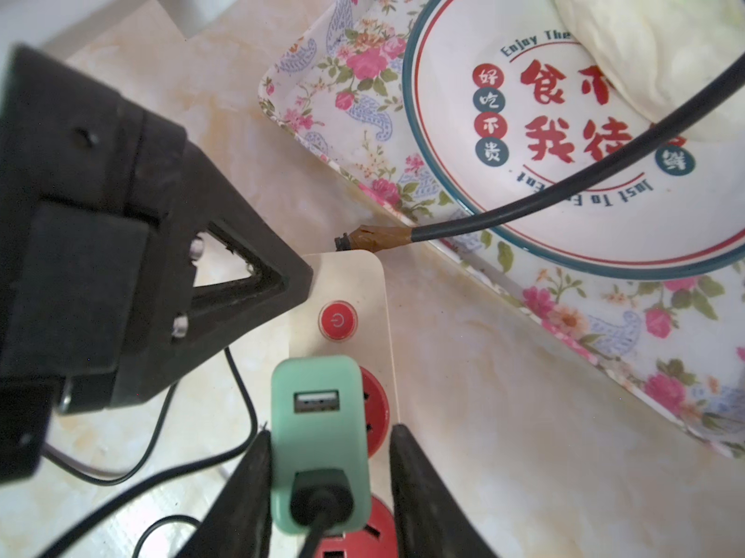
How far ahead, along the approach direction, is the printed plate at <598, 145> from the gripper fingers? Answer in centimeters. 13.0 centimeters
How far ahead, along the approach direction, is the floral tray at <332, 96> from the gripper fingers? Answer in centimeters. 17.0 centimeters
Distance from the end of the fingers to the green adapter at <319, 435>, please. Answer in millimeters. 11 millimeters
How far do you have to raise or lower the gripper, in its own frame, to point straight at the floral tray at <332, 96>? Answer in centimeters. up 9.0 centimeters
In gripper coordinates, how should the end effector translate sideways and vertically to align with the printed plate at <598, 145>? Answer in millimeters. right 152 millimeters; up 66 millimeters
